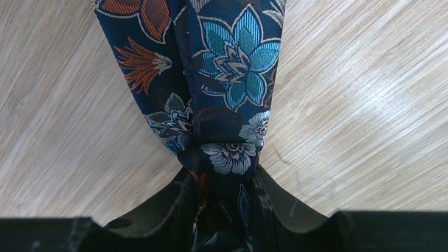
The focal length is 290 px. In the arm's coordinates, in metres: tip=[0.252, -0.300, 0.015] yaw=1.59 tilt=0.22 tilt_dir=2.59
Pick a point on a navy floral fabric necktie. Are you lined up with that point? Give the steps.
Navy floral fabric necktie: at (189, 15)
Where the gripper would land: (224, 159)
Gap right in the image ≈ -0.011 m
Gap up in the image ≈ 0.080 m
Image right, in the arm's axes = (cos(yaw), sin(yaw)) = (cos(1.59), sin(1.59)) = (-0.019, 1.000)
Image up, in the arm's axes = (-sin(yaw), cos(yaw)) = (-1.000, -0.019)
Move = gap right * image right + gap up * image up = -0.011 * (-0.019, 1.000) + 0.080 * (-1.000, -0.019) = (-0.080, -0.013) m
Goal = tip + move = (0.252, -0.300) + (-0.080, -0.013) = (0.172, -0.313) m
Length of the move = sqrt((-0.080)^2 + (-0.013)^2) = 0.081 m
Lined up (within 0.02 m)? 0.081 >= 0.02, so no
